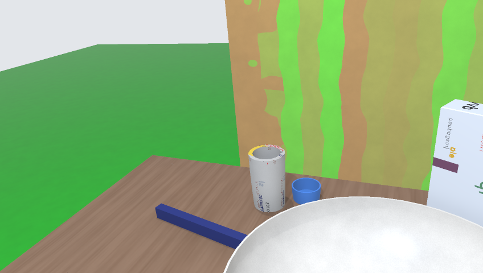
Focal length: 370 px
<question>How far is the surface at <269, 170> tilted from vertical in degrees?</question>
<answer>1</answer>
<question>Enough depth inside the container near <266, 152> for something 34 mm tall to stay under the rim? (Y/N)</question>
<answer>Y.</answer>
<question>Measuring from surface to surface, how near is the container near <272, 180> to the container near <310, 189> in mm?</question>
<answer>9</answer>
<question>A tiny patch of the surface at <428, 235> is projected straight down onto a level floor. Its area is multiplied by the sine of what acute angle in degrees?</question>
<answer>32</answer>
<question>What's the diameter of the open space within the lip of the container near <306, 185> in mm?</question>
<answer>32</answer>
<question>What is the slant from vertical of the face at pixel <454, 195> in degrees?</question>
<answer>0</answer>
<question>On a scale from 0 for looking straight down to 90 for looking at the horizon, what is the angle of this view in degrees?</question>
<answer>66</answer>
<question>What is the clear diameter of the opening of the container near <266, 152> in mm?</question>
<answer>33</answer>
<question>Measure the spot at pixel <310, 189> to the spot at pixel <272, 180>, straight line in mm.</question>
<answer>75</answer>
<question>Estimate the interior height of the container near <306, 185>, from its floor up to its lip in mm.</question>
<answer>16</answer>
